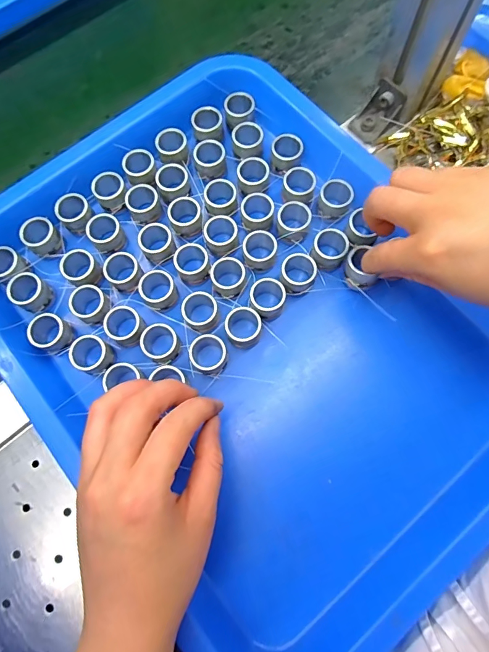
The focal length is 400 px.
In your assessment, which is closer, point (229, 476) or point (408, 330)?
point (229, 476)

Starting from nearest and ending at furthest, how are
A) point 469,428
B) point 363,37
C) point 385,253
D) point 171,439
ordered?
point 171,439 → point 385,253 → point 469,428 → point 363,37

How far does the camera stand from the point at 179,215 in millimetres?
314

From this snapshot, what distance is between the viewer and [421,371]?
11.25 inches

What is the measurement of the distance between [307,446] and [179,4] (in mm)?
432

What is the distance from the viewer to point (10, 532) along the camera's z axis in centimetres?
26.5

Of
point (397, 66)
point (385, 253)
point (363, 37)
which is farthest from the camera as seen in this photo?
point (363, 37)

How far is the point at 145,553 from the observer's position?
175 mm

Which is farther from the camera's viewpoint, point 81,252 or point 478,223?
point 81,252

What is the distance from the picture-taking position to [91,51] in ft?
1.263

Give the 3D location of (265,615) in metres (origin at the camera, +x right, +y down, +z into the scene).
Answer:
(0.013, 0.170, 0.237)

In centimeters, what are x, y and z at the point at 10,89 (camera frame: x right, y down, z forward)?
(-21.5, -21.7, 37.0)

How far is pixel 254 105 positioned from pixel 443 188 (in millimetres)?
181

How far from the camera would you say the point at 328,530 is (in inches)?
10.13

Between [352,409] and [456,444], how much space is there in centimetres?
7.2

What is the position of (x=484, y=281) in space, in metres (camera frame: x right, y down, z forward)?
(0.125, -0.023, 0.210)

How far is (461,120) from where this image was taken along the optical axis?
1.072 ft

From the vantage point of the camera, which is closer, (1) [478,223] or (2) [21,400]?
(1) [478,223]

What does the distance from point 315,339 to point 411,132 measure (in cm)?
19.2

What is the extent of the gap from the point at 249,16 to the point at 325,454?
1.348ft

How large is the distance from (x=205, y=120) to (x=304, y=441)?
0.260m

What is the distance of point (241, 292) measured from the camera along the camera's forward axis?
0.296 m

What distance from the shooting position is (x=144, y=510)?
0.176 m
